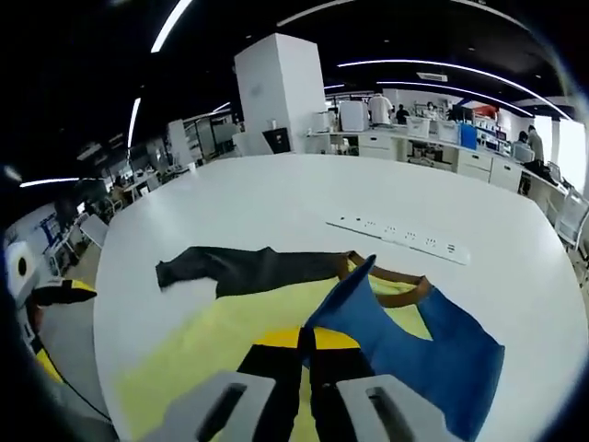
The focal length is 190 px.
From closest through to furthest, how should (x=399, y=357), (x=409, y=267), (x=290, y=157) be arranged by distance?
1. (x=399, y=357)
2. (x=409, y=267)
3. (x=290, y=157)

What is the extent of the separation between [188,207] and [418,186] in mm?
805

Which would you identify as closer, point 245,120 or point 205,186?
point 205,186

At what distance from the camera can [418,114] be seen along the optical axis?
4.396 m

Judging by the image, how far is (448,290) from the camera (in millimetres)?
214

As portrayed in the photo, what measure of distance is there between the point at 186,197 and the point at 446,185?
41.44 inches

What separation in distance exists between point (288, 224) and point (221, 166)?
1.134 metres

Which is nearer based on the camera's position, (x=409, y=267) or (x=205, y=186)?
(x=409, y=267)

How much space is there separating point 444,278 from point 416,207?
23.4 centimetres

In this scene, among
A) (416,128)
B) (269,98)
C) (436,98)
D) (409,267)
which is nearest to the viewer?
(409,267)

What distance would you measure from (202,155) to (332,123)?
16.630ft

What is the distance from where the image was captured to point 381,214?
405 mm

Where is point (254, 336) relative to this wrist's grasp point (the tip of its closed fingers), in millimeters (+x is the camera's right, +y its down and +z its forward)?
(-70, 64, 78)

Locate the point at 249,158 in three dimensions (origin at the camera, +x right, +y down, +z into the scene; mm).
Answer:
(-385, -558, 1279)

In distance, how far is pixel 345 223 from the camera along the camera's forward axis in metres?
0.394

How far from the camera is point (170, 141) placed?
442.1cm

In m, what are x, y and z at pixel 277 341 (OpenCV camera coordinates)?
(-0.013, 0.051, 0.085)

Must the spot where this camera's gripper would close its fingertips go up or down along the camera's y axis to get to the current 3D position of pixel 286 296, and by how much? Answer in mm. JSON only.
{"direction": "down", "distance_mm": 26}

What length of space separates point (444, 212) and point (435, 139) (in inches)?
71.63

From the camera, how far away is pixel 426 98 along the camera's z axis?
3.948 metres

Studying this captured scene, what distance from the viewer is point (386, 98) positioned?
121.28 inches

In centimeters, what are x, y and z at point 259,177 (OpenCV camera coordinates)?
(-19.0, -25.4, 78.9)

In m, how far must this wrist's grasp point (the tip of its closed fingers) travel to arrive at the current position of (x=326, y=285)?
0.137

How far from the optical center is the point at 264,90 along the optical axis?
220.8 centimetres

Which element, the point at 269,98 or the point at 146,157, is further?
the point at 146,157

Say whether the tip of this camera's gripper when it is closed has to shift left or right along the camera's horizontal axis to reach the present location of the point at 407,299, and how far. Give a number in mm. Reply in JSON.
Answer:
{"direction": "right", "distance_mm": 122}

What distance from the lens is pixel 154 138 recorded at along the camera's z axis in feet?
13.031
